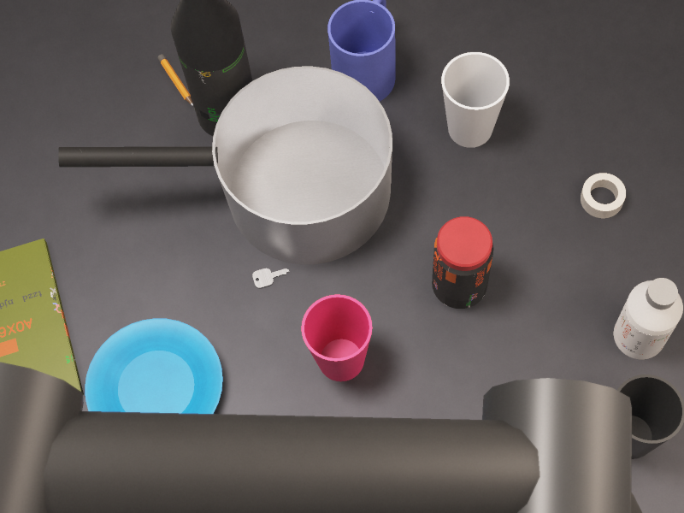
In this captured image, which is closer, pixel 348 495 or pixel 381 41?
pixel 348 495

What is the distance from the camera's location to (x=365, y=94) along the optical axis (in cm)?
134.0

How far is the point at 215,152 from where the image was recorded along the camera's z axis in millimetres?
1308

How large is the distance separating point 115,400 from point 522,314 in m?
0.47

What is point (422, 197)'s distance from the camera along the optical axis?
1403 millimetres

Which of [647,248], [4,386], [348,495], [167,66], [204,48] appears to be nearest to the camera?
[4,386]

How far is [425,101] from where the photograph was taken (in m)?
1.46

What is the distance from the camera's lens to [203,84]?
1335mm

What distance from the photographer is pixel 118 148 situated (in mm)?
1296

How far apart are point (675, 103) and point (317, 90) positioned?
1.437 ft

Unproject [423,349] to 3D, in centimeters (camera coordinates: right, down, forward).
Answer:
(9.2, 10.4, 132.6)

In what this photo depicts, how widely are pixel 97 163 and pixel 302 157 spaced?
0.26 meters

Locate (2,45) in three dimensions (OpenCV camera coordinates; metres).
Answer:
(-0.435, -0.270, 1.517)

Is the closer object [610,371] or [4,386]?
[4,386]

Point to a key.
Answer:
(267, 277)

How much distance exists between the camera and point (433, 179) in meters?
1.41

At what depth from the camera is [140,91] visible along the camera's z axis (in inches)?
58.28

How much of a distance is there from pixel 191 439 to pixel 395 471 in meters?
0.12
